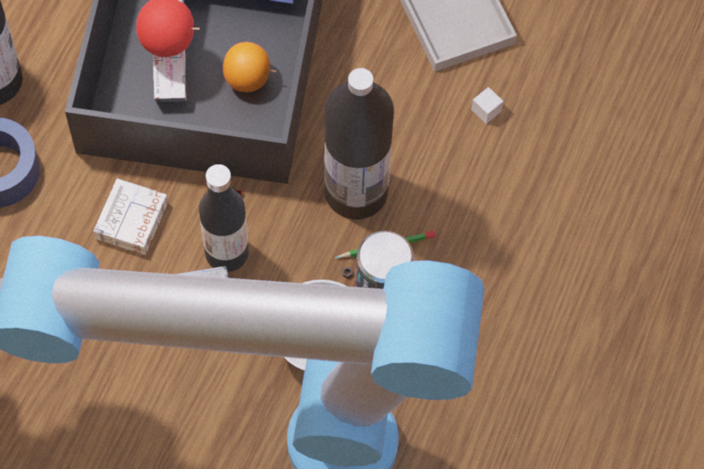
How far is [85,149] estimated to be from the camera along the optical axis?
8.302 ft

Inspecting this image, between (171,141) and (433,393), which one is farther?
(171,141)

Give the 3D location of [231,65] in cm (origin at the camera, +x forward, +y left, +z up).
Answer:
(253.7, 16.8, 23.5)

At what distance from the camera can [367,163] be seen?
2.36 metres

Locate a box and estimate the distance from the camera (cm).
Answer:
(130, 216), 247.7 cm

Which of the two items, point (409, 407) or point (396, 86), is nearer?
point (409, 407)

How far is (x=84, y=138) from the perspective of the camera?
2.50 meters

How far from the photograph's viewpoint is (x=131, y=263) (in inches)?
97.54

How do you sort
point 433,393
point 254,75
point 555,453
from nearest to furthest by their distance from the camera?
point 433,393
point 555,453
point 254,75

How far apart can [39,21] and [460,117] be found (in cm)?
62.2

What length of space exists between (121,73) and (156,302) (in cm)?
62.1

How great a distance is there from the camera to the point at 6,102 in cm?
257.9

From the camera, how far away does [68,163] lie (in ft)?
8.33

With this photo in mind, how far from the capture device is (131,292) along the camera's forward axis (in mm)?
2087

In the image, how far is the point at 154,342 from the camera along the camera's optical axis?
2.09 meters

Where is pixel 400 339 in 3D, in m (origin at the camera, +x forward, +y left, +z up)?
(1.926, -0.051, -0.111)

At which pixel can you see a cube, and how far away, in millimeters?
[487, 105], 2554 millimeters

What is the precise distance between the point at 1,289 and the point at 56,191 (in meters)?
0.39

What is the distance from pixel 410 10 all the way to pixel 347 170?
13.97 inches
